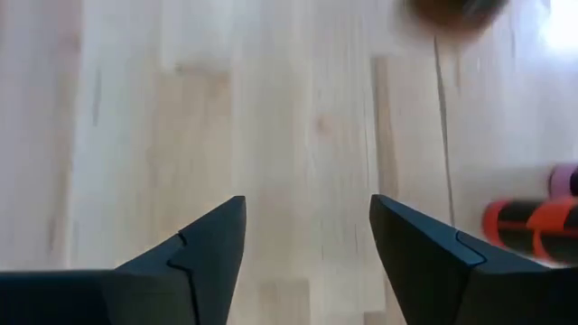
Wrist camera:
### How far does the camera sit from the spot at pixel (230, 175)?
0.171 m.

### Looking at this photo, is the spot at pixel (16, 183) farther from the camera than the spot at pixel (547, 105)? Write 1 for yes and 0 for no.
0

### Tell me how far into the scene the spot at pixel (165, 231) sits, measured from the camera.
0.164 m.

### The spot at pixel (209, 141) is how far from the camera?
0.172 m.

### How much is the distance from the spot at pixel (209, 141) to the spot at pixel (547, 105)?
0.219 m.

